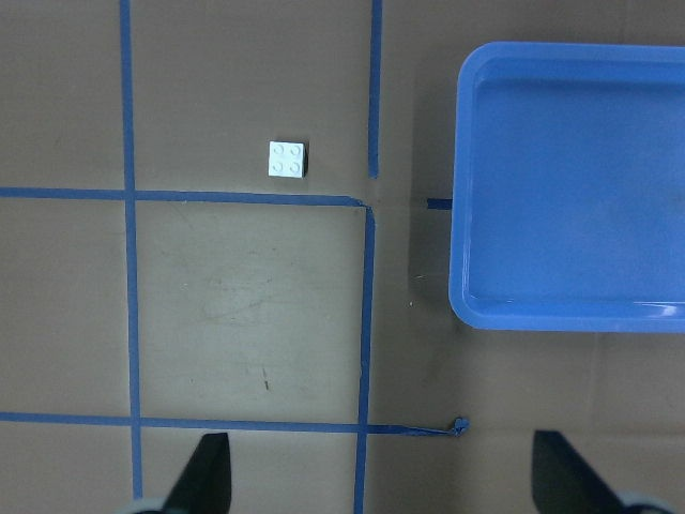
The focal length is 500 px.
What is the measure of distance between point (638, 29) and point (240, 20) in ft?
1.256

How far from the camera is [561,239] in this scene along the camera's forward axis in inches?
19.68

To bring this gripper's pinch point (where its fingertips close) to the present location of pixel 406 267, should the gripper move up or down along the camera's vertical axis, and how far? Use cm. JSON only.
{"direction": "up", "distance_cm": 4.9}

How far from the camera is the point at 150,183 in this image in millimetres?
495

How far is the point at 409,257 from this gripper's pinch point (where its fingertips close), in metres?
0.352

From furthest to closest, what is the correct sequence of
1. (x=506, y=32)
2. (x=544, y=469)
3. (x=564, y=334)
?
(x=564, y=334)
(x=506, y=32)
(x=544, y=469)

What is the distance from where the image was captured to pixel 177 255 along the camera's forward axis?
50.4 centimetres

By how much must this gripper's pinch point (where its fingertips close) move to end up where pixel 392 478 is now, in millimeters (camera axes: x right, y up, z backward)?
(38, -178, -374)

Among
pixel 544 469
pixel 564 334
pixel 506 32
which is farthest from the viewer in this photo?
pixel 564 334

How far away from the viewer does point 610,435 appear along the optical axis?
527mm

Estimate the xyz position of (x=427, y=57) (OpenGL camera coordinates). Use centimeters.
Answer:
(7.9, 19.5, -47.9)

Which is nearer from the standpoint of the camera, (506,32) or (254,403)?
(506,32)

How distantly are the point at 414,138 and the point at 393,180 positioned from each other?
4.6 centimetres

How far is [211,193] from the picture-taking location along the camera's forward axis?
0.496 meters

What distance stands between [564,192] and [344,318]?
0.254m

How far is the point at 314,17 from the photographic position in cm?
47.5

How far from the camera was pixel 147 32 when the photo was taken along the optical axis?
0.477 meters

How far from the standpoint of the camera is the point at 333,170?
49.4cm

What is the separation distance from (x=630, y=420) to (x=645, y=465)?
0.181ft

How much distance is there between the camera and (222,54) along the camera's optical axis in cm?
48.0

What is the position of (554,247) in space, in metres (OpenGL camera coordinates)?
(0.212, 0.011, -0.501)

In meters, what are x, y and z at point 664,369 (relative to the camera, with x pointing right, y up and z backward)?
(0.334, -0.116, -0.518)

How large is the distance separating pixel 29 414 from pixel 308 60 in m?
0.469

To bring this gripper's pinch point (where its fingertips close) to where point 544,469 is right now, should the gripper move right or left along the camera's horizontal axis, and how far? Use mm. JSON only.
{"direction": "right", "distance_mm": 42}

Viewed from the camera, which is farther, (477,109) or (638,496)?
(638,496)

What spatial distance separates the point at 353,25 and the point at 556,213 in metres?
0.271

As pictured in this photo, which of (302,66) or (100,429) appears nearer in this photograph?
(302,66)
